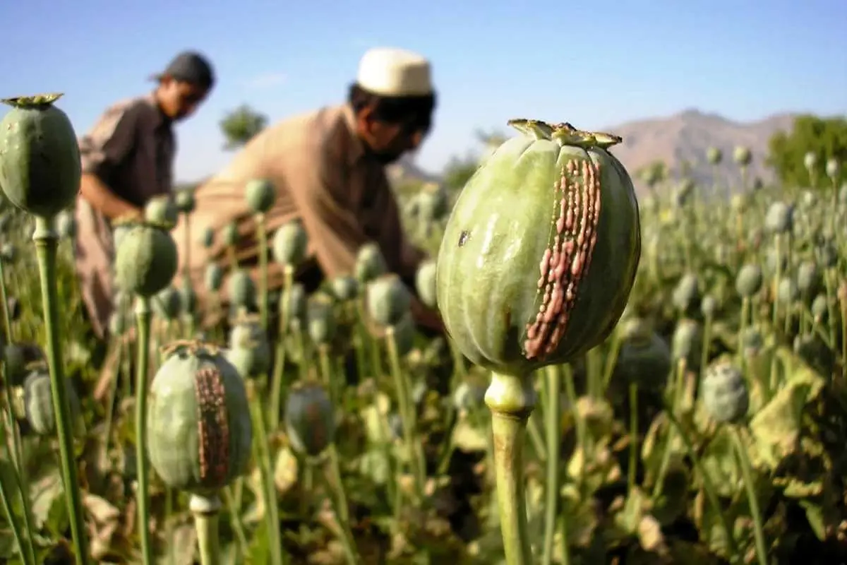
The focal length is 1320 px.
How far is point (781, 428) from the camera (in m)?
2.950
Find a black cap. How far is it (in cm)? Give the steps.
Pixel: (190, 69)
Edge pixels: (168, 65), (213, 75)
Apparent size = √((213 − 168)² + (75 − 65)²) = 46 px
Actual size ≈ 15.1 cm
Distance from the camera = focal length × actual size ÷ apparent size = 1320 × 15.1 ÷ 46 = 433.3 cm
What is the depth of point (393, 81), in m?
3.904
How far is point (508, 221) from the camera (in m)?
1.923
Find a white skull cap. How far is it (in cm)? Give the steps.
Pixel: (394, 73)
Edge pixels: (359, 68), (431, 79)
Apparent size = √((431 − 359)² + (79 − 68)²) = 73 px
Actual size ≈ 21.6 cm
Distance from the camera = focal length × actual size ÷ apparent size = 1320 × 21.6 ÷ 73 = 390.6 cm
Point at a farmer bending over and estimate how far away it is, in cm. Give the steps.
Pixel: (128, 171)
Edge pixels: (90, 321), (179, 54)
Apparent size = √((179 − 90)² + (321 − 54)²) = 281 px
Actual size ≈ 89.6 cm
Distance from the camera = focal length × actual size ÷ apparent size = 1320 × 89.6 ÷ 281 = 420.9 cm
